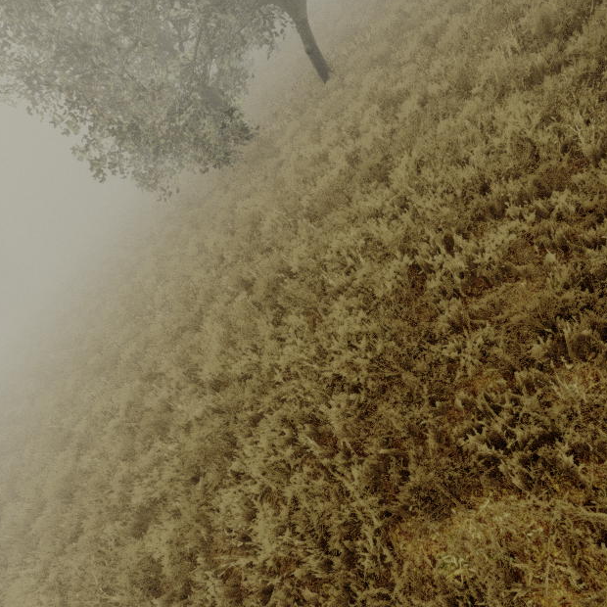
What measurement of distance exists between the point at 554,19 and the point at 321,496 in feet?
23.6

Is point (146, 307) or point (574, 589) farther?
point (146, 307)

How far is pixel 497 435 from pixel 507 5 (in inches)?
283

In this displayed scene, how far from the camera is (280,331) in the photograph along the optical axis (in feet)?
16.8

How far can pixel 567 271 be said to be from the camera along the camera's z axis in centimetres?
250

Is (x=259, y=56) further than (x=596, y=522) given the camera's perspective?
Yes

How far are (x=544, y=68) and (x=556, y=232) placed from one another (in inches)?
130

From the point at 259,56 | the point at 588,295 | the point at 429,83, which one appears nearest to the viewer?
the point at 588,295

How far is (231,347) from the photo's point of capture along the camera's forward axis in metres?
5.30

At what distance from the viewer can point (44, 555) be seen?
5.52 meters

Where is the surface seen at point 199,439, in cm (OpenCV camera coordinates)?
(-144, 186, 433)

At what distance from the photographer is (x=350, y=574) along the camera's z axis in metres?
2.47

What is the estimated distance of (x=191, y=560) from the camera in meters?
4.03

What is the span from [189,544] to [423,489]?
10.3 ft

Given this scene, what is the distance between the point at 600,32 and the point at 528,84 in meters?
1.23

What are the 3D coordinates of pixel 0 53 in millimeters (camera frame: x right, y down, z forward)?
(-8308, -6862, 8612)

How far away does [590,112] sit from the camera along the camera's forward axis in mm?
3634

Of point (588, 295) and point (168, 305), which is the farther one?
point (168, 305)

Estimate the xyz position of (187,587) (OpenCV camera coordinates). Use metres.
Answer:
(-1.37, 3.35, 3.73)

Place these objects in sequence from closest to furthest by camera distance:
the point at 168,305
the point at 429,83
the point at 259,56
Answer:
the point at 429,83, the point at 168,305, the point at 259,56

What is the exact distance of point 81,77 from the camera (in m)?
8.28

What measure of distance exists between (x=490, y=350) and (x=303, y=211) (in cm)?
508

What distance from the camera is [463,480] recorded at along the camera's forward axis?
2.44 m
